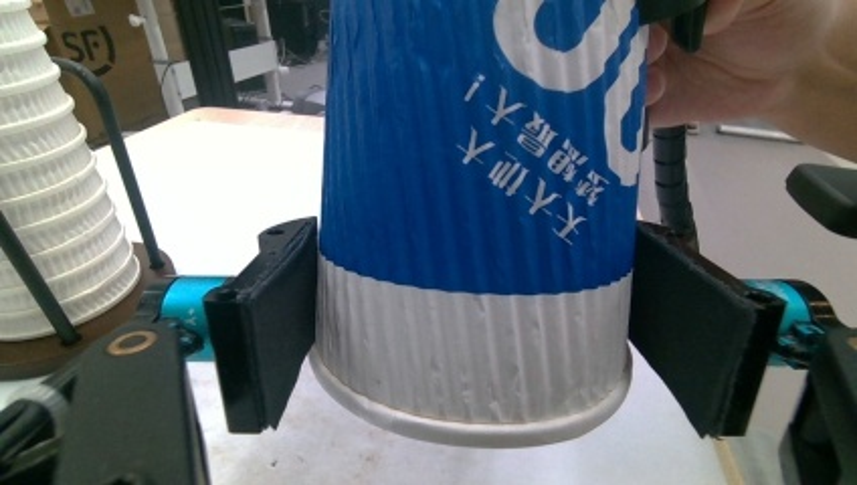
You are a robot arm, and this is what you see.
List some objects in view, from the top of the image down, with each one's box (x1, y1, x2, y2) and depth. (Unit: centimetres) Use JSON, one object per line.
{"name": "white paper cup stack", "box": [0, 0, 139, 342], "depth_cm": 20.0}
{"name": "brown cardboard box", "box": [42, 0, 168, 143], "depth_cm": 198.6}
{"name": "brown cardboard box", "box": [158, 12, 186, 63], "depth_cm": 186.0}
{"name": "black wire cup holder", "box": [0, 57, 174, 380], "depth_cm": 20.9}

